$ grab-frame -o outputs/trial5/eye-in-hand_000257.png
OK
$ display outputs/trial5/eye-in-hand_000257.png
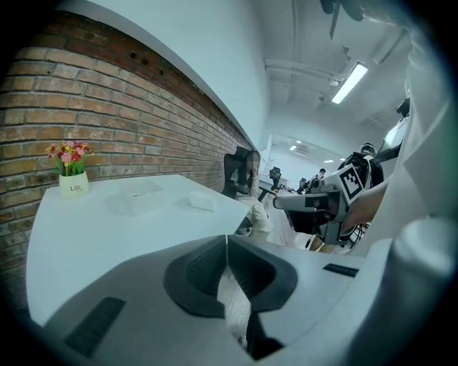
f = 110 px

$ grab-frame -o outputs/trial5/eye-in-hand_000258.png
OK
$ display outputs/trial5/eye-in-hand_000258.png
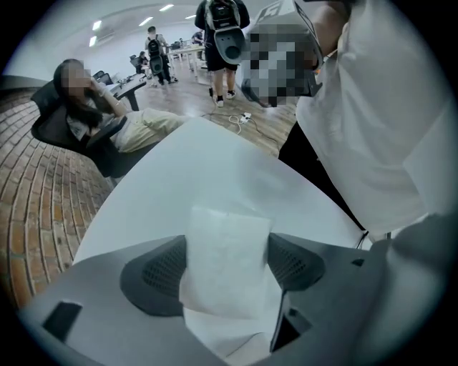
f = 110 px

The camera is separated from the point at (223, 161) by 0.19 meters.
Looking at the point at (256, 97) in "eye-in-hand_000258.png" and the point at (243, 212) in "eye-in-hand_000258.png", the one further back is the point at (243, 212) in "eye-in-hand_000258.png".
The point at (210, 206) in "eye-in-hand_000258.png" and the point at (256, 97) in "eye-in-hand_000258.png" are 0.15 meters apart.
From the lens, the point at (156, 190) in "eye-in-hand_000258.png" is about 0.16 meters away.
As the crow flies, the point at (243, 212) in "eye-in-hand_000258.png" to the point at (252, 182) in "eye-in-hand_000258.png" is 0.05 meters.
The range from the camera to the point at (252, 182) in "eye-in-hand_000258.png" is 0.17 meters.
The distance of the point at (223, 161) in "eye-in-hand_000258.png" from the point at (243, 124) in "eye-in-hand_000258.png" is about 1.47 meters.
